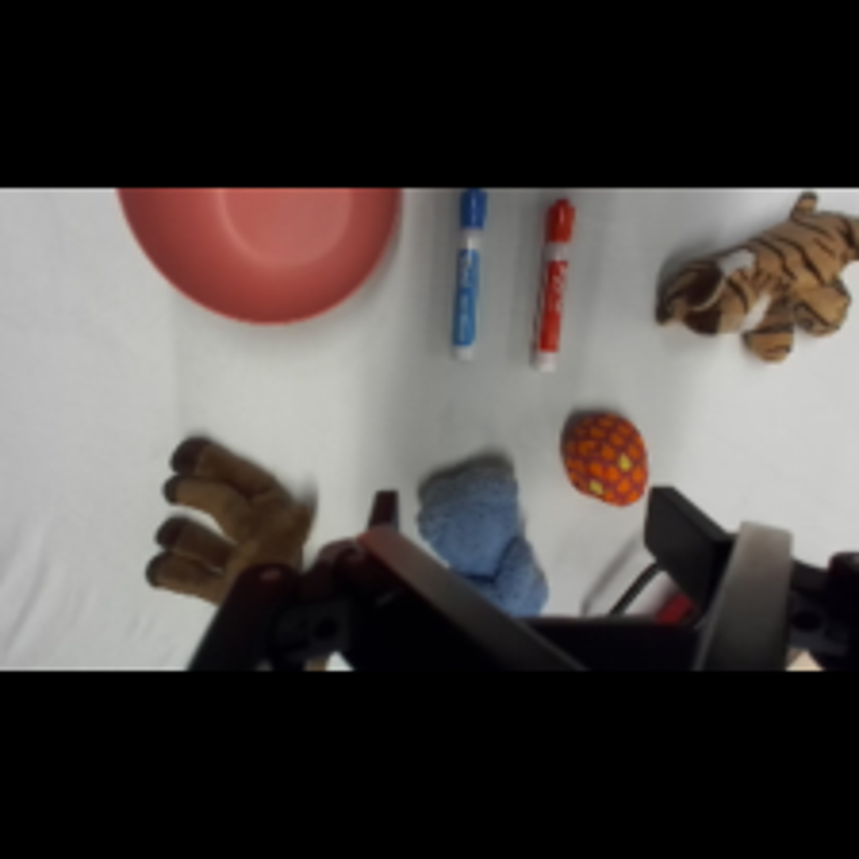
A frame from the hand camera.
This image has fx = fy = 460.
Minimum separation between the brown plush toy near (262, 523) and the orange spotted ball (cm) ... 20
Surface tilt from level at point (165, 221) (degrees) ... 67
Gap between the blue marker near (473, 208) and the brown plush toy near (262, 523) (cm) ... 17
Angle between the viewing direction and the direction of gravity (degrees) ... 15
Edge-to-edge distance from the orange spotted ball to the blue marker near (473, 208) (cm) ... 9
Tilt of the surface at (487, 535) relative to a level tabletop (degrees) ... 20
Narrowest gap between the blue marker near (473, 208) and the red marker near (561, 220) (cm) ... 4
